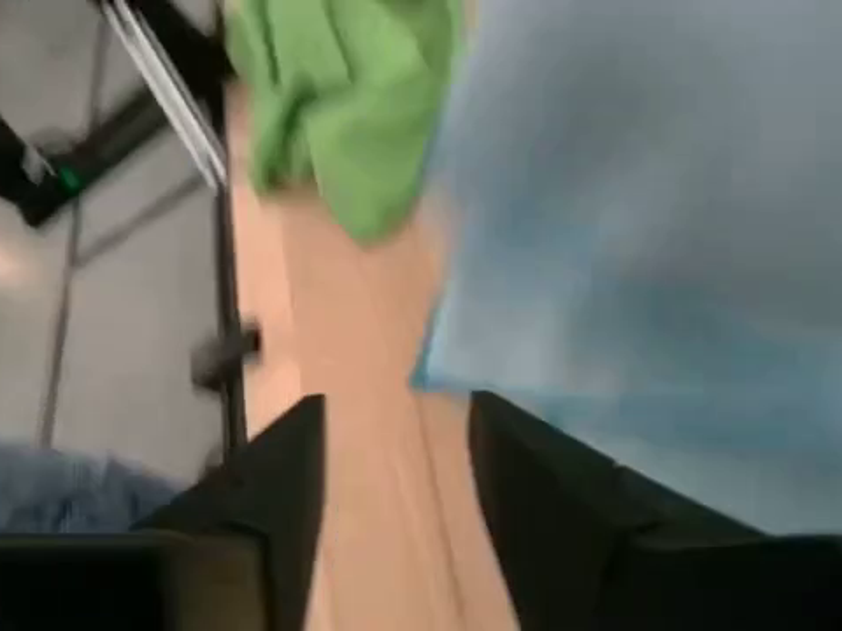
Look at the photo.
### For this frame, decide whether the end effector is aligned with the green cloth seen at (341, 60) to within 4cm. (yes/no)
no

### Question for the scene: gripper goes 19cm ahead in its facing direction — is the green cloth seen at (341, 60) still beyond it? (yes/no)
yes

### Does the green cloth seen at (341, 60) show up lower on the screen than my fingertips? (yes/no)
no

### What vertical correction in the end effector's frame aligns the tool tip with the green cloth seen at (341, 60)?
8.4cm up

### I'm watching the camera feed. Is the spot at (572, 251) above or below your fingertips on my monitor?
above

